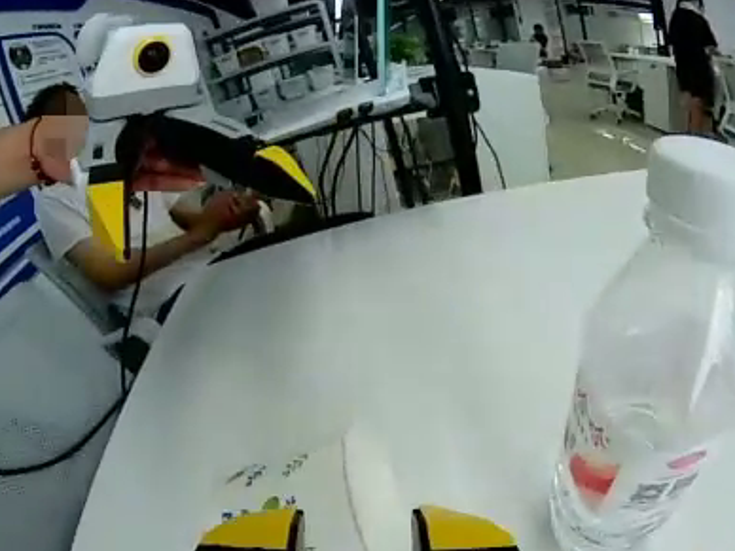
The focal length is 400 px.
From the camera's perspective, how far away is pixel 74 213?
80.0cm

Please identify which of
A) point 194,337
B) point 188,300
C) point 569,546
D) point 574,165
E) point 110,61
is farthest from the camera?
point 574,165

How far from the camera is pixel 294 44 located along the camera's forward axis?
3.919 meters

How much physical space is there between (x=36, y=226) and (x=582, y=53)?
5235 mm

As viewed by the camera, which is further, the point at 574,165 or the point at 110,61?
the point at 574,165

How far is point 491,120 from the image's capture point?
1.776 metres

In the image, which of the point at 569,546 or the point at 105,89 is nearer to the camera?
the point at 569,546

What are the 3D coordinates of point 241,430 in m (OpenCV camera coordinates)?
(-0.090, 0.110, 0.261)

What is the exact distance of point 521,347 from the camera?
26.6cm

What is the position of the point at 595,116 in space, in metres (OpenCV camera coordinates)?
(2.534, -1.861, 3.707)

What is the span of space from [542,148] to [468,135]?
152.2 centimetres

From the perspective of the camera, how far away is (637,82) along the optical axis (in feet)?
10.296

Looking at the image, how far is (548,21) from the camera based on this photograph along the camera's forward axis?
13.227 ft

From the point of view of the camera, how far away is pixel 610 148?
2818mm

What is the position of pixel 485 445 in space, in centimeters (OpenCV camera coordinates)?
(6.9, 9.6, 20.7)

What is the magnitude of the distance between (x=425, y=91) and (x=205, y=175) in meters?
0.381

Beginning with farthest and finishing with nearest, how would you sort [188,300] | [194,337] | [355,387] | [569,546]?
[188,300] → [194,337] → [355,387] → [569,546]

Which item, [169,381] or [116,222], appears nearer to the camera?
[116,222]

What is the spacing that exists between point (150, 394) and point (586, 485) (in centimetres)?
35.2

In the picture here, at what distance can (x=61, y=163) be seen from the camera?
0.785 feet

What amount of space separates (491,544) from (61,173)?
0.354m

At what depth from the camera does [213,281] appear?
485 millimetres

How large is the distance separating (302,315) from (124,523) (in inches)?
9.46
